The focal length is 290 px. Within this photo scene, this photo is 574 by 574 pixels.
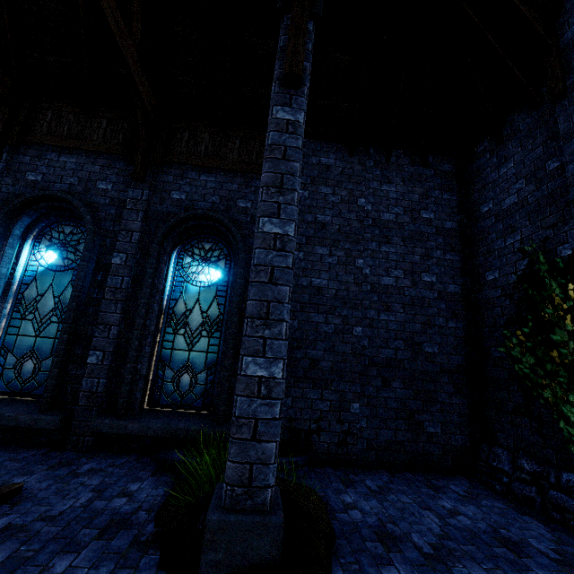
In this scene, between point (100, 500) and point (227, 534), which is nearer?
point (227, 534)

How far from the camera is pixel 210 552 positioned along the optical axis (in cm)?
247

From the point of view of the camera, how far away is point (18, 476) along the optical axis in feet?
12.9

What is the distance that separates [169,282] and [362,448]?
5.17 meters

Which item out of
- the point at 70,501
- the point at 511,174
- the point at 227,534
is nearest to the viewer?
the point at 227,534

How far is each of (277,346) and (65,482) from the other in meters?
3.64

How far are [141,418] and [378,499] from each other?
4.10 meters

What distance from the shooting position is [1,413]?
472 cm

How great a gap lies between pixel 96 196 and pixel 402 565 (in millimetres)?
7732

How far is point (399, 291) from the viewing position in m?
6.29

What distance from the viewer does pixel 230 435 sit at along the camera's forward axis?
9.30 feet

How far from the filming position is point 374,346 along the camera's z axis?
5.96m

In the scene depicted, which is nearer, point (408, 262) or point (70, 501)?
point (70, 501)

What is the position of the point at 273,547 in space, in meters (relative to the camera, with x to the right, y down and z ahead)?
(-0.11, 2.30, 2.53)

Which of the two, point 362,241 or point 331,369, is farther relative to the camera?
point 362,241

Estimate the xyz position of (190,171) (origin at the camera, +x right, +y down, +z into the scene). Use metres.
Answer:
(-2.17, -2.59, 6.45)

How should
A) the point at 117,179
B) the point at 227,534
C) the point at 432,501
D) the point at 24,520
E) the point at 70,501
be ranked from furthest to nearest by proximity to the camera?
1. the point at 117,179
2. the point at 432,501
3. the point at 70,501
4. the point at 24,520
5. the point at 227,534

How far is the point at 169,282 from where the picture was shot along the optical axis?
6238 millimetres

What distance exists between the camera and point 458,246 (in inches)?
263

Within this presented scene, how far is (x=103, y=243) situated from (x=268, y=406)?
514 cm

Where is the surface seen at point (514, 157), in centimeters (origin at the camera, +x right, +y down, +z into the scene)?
(449, -256, 566)

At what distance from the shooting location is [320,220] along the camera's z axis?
650cm

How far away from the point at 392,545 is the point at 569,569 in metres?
1.86
